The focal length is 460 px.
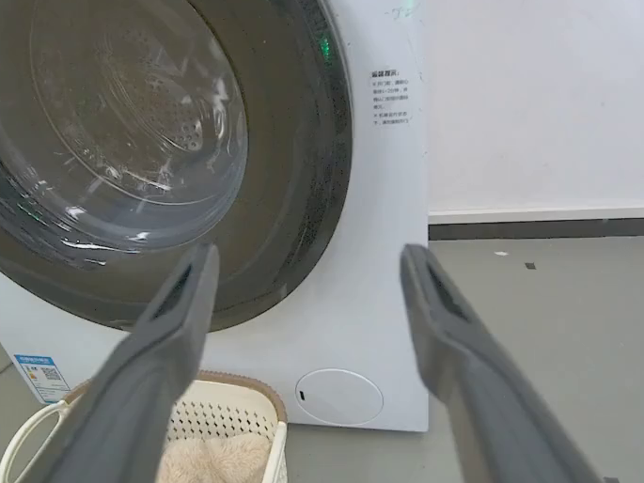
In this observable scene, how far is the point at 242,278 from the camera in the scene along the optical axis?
0.476m

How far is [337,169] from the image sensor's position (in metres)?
0.383

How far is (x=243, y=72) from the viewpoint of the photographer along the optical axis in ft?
1.217

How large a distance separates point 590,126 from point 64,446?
985mm

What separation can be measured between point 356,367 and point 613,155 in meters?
0.676

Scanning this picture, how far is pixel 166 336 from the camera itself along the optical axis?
81 mm

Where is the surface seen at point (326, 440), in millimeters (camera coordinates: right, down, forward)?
(6, 279, 647)

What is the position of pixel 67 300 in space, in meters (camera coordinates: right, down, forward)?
(-0.299, 0.069, 0.522)

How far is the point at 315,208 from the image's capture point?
408mm

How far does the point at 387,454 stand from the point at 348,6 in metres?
0.546

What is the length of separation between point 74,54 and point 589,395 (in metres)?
0.786

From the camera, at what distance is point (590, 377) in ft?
2.276

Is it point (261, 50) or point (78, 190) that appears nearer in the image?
point (261, 50)

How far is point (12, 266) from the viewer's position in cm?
50.9

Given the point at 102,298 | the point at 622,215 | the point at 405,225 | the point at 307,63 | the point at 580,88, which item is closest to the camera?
the point at 307,63

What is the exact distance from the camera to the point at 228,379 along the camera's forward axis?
56.4 centimetres

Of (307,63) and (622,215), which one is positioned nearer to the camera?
(307,63)

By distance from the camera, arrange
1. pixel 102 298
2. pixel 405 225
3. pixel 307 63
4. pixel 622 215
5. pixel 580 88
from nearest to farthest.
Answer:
pixel 307 63
pixel 405 225
pixel 102 298
pixel 580 88
pixel 622 215

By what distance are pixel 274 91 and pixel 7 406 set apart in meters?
0.763

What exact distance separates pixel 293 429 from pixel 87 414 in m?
0.652

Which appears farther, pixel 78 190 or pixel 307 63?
pixel 78 190

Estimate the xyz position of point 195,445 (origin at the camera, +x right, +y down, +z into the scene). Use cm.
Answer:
(-15.0, 24.2, 53.6)

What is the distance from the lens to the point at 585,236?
98.0 cm
